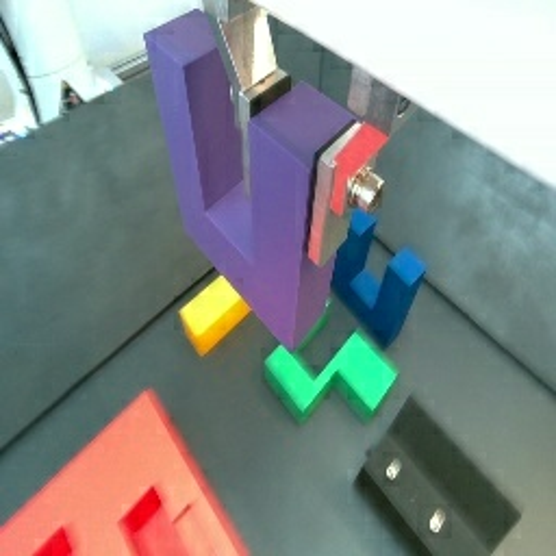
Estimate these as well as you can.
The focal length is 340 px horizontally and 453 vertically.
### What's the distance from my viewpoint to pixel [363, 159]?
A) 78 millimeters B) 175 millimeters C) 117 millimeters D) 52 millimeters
C

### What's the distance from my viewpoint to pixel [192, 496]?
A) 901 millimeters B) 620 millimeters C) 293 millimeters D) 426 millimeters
C

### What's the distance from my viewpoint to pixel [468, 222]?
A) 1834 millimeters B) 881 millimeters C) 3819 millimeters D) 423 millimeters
D

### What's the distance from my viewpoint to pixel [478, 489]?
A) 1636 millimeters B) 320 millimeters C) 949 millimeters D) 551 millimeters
B

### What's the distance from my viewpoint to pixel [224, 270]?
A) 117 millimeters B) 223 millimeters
B

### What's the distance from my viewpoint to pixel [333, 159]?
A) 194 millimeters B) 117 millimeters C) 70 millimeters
B

